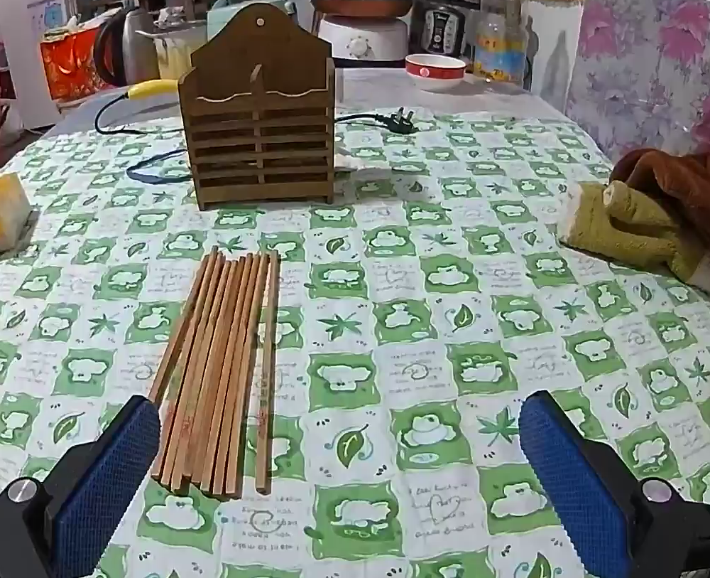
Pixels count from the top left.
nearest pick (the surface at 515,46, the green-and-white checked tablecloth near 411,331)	the green-and-white checked tablecloth near 411,331
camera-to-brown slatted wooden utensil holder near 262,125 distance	37.8 centimeters
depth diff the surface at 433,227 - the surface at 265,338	10.6 centimeters
